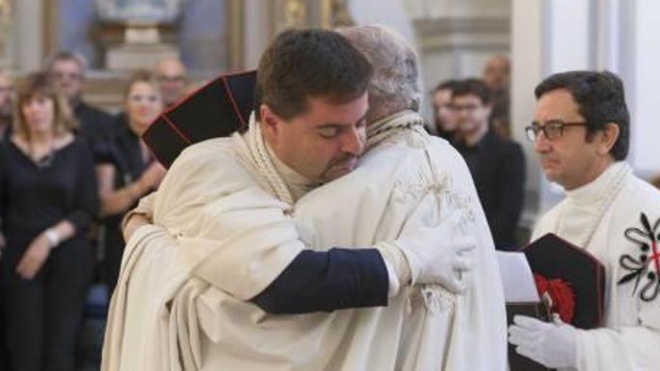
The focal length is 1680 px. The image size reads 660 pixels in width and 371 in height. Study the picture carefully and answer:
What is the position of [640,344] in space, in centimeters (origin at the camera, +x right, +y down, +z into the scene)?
(70, 36, 378)

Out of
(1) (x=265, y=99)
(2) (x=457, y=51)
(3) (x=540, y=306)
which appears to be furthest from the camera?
(2) (x=457, y=51)

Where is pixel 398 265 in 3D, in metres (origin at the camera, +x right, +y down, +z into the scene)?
(0.12, 0.13, 2.82)

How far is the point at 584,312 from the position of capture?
388cm

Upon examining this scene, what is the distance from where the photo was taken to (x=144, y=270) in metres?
3.01

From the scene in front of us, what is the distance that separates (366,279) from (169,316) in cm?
38

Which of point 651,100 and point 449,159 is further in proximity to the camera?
point 651,100

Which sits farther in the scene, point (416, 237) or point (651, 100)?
point (651, 100)

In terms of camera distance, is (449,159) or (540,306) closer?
(449,159)

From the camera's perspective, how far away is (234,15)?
1341 centimetres

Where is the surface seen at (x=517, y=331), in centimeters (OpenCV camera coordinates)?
(42, 32, 373)

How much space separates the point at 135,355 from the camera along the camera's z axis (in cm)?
301

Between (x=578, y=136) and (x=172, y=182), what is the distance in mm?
1284

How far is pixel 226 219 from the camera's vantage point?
9.39 ft

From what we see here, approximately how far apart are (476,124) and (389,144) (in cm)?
521

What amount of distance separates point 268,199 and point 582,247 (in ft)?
4.25

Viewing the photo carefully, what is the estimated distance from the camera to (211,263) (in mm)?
2850

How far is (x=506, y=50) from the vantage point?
38.8 feet

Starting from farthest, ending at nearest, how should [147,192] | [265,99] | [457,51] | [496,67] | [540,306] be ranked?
1. [457,51]
2. [496,67]
3. [147,192]
4. [540,306]
5. [265,99]

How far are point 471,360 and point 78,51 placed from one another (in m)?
10.8

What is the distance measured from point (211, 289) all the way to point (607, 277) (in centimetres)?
131

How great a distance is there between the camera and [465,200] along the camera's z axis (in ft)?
9.96

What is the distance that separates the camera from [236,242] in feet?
9.28
